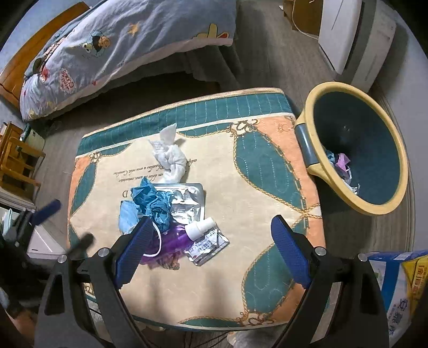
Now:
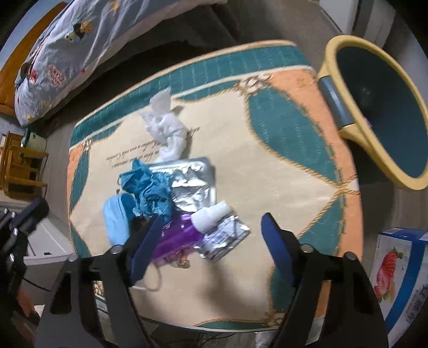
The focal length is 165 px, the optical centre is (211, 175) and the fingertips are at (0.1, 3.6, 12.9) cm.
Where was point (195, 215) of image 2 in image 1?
[188, 226]
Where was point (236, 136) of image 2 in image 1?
[225, 169]
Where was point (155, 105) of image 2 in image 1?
[163, 136]
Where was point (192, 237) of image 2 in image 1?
[184, 244]
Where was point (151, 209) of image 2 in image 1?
[154, 218]
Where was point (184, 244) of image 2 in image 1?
[177, 248]
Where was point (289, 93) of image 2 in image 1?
[270, 136]
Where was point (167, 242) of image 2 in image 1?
[163, 246]
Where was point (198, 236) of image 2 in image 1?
[189, 243]
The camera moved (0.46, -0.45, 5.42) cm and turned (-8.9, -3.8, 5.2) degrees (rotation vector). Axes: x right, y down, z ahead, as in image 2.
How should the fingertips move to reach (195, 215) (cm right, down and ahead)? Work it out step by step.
Same point in image 1: (188, 226)
Lens distortion: too large to triangulate
Depth by eye ≈ 15.7 cm
Right of the camera ≈ -1.6 cm
Down from the camera ≈ 4.0 cm
Offset = (right, down, depth) - fingertips = (-1.6, 4.0, 15.7) - (0.1, 3.6, 12.9) = (-1.7, 0.4, 2.8) cm
Between the fingers? no
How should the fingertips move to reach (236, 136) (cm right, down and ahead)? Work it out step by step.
Same point in image 1: (225, 169)
Lens distortion: small
Without the rotation = (225, 169) rotated by (8.9, 3.8, -5.2) degrees = (235, 141)
Parallax in y = 141 - 136 = 5 px, too small to triangulate
Depth by eye ≈ 18.1 cm
Right of the camera = (x - centre x) × depth / focal length = (236 - 211) × 18.1 / 165 = 2.7 cm
Down from the camera = (y - centre y) × depth / focal length = (136 - 175) × 18.1 / 165 = -4.3 cm
Offset = (right, down, depth) - fingertips = (2.7, -4.3, 18.1) - (0.1, 3.6, 12.9) = (2.6, -7.9, 5.2) cm
Between the fingers? no
